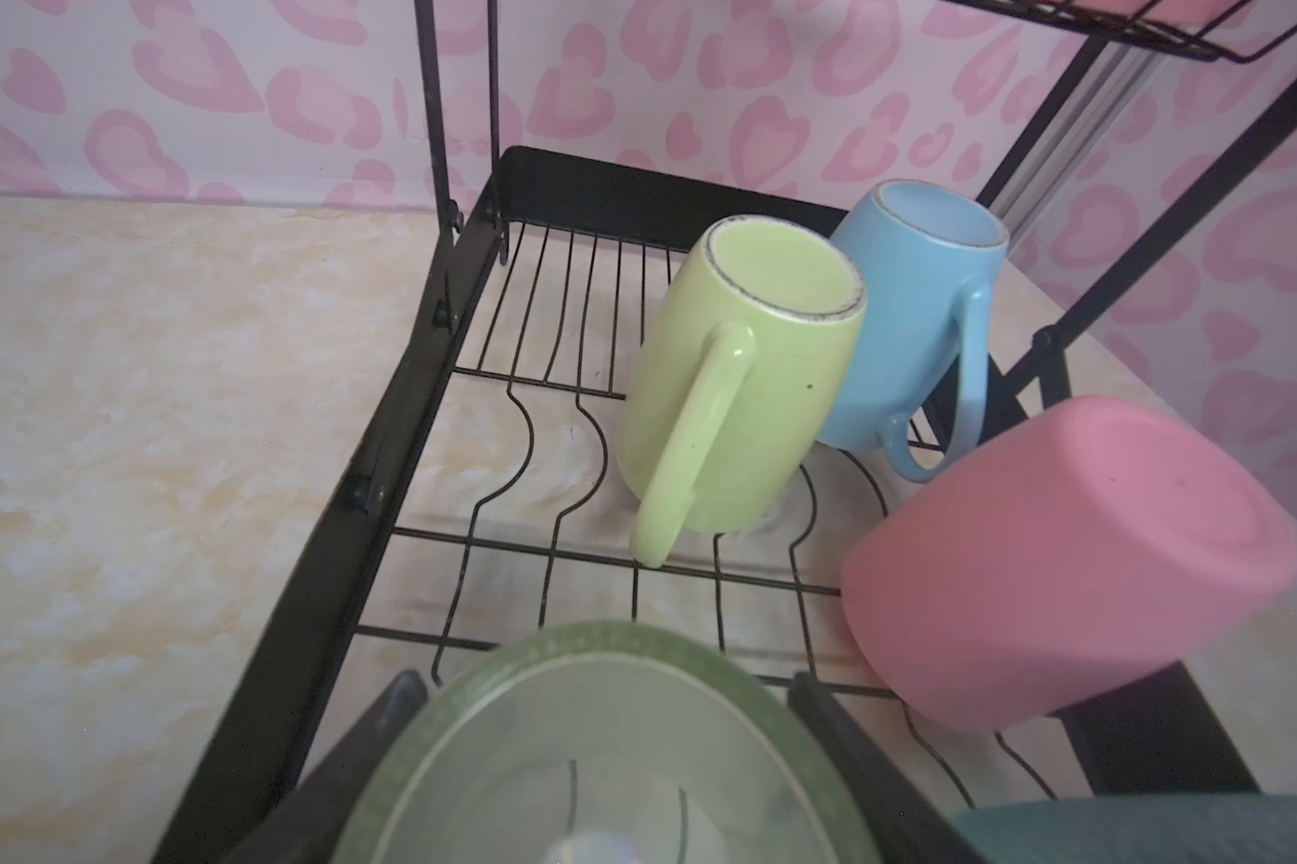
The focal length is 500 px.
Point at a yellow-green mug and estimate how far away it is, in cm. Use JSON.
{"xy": [742, 369], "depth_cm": 15.7}
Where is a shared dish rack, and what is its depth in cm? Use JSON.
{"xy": [598, 210], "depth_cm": 35.5}
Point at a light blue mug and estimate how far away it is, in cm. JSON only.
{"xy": [926, 244], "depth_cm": 20.1}
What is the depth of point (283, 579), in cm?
20.9
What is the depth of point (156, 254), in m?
0.32
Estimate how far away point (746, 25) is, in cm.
37.8
